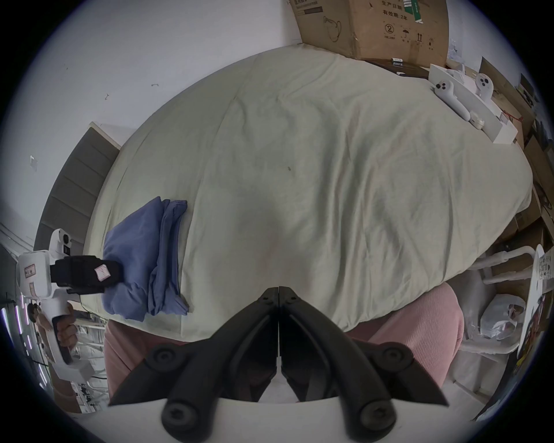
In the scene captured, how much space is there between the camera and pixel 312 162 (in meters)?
0.19

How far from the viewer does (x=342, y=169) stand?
0.572 feet

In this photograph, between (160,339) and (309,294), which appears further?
(160,339)

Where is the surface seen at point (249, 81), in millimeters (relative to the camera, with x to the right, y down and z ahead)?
(-84, -425, 371)

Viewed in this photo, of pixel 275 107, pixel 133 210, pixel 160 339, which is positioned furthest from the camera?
pixel 133 210

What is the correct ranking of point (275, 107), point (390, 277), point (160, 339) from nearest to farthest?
point (390, 277) < point (160, 339) < point (275, 107)

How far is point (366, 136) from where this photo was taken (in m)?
0.18

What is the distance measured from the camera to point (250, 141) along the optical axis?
0.781 feet

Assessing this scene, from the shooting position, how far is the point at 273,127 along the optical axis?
0.24 m

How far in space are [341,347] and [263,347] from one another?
1.49 inches

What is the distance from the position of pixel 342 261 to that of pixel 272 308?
89 mm

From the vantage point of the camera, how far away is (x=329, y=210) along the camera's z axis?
16.2 cm

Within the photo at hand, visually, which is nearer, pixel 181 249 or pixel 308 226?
pixel 308 226

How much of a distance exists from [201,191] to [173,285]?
140mm

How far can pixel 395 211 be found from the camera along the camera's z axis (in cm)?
13.9

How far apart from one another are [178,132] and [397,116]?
0.51 metres

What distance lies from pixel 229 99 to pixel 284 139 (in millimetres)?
271

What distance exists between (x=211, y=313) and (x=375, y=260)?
17.9cm

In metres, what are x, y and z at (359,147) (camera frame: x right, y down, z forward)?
(0.106, -0.095, 0.179)

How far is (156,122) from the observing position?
539 millimetres

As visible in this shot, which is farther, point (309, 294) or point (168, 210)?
point (168, 210)

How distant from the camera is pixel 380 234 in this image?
137mm

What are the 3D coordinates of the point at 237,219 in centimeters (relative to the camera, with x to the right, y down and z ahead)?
(-4.7, -0.3, 19.0)
